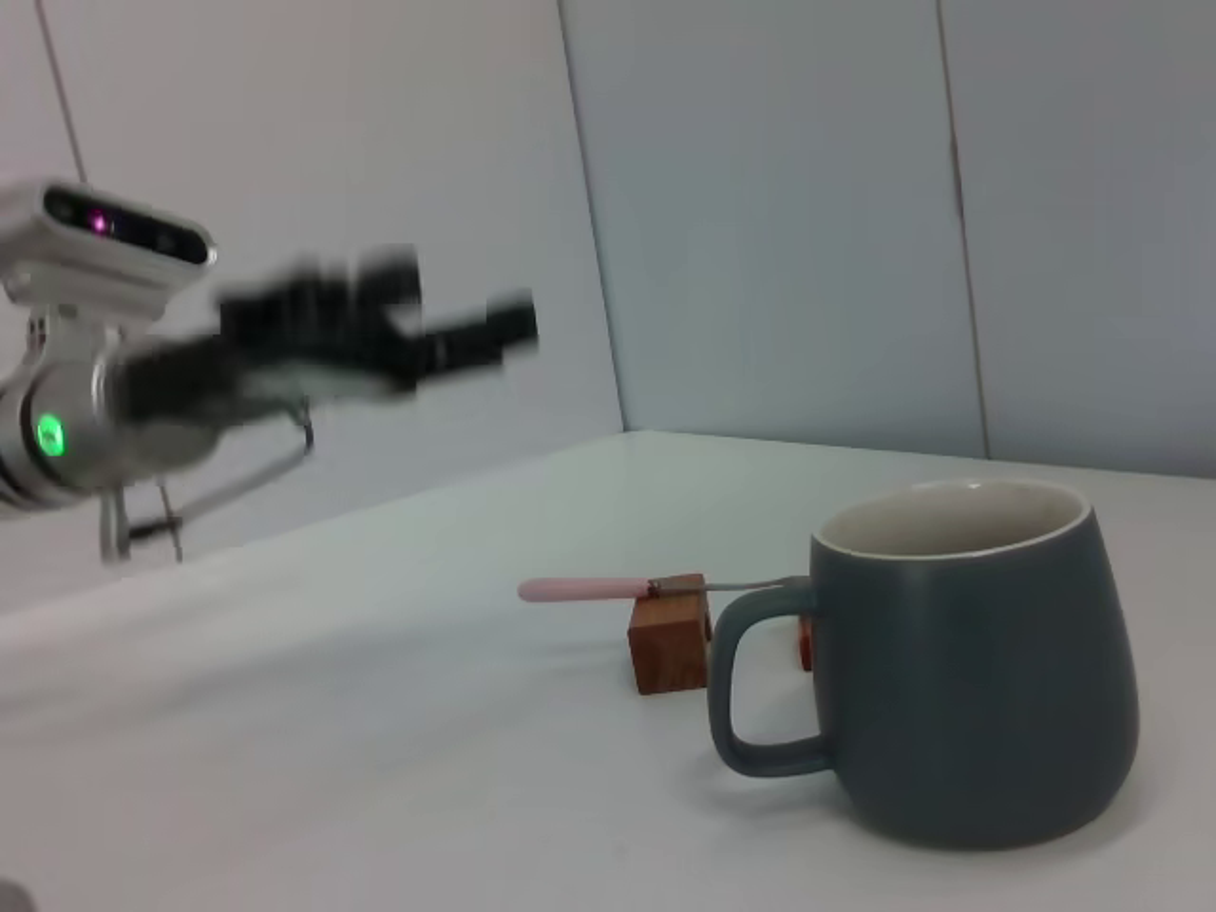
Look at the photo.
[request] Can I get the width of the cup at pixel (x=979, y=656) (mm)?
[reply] 120 mm
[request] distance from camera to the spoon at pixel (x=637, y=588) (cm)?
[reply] 50 cm
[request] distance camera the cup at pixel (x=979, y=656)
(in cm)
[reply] 31 cm
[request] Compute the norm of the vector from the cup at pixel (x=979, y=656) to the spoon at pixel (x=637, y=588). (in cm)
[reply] 21 cm
